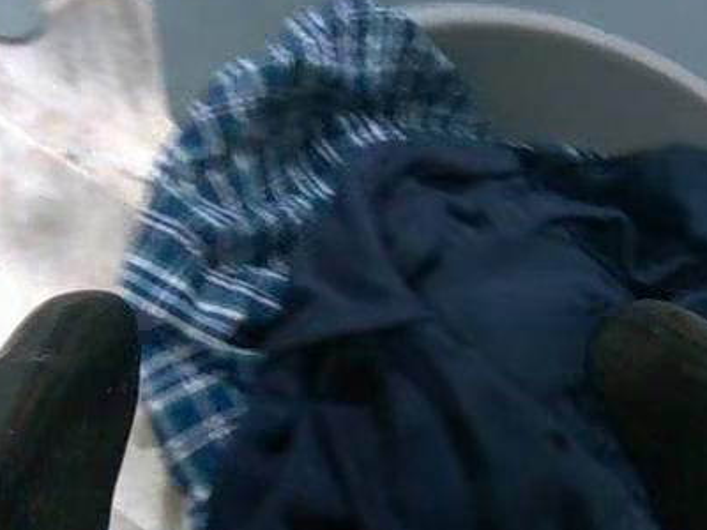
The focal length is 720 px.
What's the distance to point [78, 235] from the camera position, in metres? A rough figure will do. The depth is 0.89 m.
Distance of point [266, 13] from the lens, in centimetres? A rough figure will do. The camera is 38 cm from point [266, 13].
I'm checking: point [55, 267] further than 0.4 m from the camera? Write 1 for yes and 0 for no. 1
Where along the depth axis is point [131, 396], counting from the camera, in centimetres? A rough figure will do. Roughly 10 cm from the viewpoint.
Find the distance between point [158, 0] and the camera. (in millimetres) The depth is 366 mm.
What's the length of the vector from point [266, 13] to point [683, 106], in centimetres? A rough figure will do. About 23 cm, straight-line.
